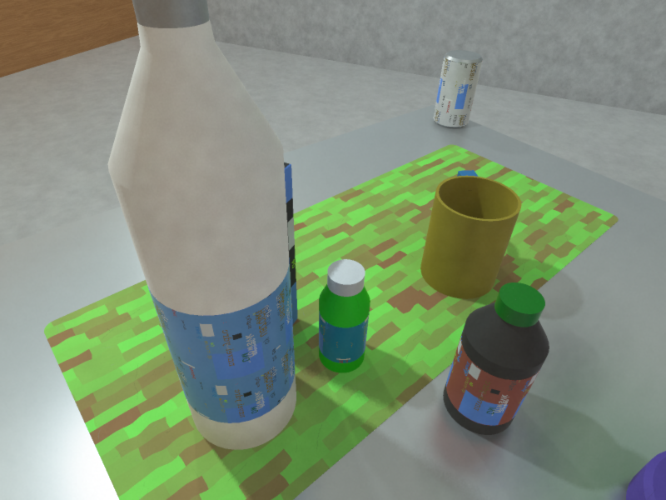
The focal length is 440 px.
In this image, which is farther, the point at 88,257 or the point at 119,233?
the point at 119,233

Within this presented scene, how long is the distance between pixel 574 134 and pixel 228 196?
2.744m

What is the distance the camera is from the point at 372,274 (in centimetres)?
50.4

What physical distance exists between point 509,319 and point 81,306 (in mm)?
414

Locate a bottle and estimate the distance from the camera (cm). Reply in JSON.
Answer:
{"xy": [208, 225], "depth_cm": 20.8}

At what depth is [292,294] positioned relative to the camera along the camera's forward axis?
418 millimetres

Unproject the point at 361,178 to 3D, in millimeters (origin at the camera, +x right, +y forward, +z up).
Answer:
(44, 670, 109)

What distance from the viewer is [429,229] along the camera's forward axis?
0.472 m

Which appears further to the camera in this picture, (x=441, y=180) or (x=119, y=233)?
(x=441, y=180)

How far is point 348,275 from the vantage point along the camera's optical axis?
1.139 ft

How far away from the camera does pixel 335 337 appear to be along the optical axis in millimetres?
371

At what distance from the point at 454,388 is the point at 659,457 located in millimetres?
145

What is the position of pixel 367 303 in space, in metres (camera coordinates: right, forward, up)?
(0.029, 0.363, -0.044)

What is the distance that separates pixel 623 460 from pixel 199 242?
0.363 meters

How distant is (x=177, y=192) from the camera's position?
7.70 inches

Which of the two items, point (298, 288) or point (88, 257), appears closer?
point (298, 288)

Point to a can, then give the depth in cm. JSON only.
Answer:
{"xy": [457, 88], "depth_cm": 77.0}

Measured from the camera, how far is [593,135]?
247.3cm

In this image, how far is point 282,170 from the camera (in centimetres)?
23.3
